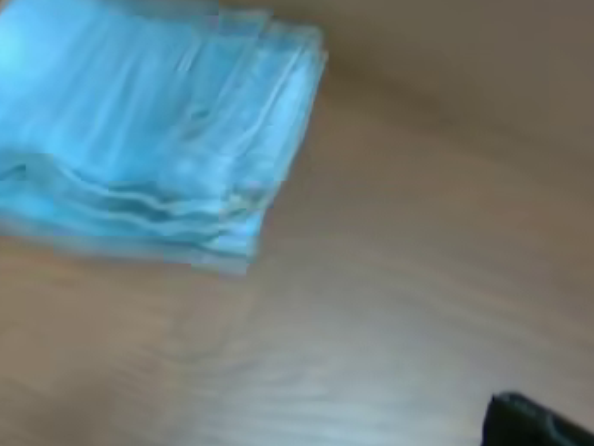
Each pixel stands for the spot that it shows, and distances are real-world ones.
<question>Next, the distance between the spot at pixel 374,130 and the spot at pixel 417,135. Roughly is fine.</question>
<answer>~4 centimeters.</answer>
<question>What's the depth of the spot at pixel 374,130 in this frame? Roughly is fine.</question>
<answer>~50 centimeters.</answer>
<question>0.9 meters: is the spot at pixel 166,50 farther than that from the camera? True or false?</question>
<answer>False.</answer>
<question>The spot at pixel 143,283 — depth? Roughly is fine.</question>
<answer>~41 centimeters.</answer>
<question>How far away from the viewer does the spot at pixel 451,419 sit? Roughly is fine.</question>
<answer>~41 centimeters.</answer>
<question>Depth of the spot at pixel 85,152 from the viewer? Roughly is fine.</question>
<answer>~38 centimeters.</answer>
